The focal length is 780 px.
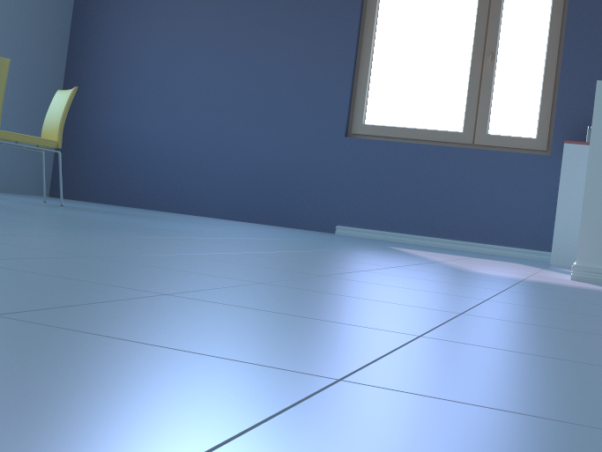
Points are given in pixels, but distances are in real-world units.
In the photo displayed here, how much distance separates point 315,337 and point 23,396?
44 cm

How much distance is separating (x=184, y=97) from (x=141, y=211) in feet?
3.88

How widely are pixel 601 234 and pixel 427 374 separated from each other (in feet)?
8.06

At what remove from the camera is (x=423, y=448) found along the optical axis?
530 mm

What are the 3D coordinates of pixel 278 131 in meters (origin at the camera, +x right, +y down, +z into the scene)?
(-0.17, -0.71, 5.88)

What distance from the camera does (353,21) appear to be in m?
5.69

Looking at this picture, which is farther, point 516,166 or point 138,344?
point 516,166

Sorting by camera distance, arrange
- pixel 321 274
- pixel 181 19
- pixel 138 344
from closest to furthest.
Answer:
pixel 138 344 < pixel 321 274 < pixel 181 19

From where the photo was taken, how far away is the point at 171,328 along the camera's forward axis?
90 centimetres

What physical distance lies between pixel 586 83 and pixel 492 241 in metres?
1.24

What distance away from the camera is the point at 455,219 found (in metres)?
5.39

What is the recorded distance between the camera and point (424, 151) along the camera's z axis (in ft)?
18.0

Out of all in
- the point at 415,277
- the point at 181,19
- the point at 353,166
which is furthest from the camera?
the point at 181,19

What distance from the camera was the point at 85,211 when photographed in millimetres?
4178

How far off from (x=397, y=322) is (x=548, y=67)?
452 centimetres

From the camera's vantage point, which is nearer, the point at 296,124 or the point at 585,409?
the point at 585,409

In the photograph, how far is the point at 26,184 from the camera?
632 cm

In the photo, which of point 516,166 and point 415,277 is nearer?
point 415,277

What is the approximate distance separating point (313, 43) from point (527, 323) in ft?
15.5

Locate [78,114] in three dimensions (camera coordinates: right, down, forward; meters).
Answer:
(-1.82, -0.91, 6.51)

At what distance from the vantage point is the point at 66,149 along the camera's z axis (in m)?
6.54

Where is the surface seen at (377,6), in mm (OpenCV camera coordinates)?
(564, -1616, 5682)

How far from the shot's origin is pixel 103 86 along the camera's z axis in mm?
6428
